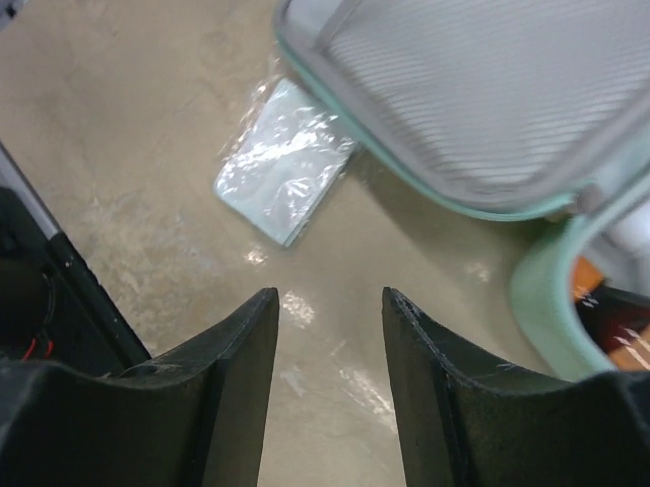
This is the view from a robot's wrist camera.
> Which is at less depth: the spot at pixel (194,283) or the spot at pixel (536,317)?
The spot at pixel (536,317)
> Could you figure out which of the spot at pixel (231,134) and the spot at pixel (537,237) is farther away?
The spot at pixel (231,134)
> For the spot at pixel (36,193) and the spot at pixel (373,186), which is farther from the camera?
The spot at pixel (36,193)
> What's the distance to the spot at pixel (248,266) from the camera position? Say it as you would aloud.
Eleven inches
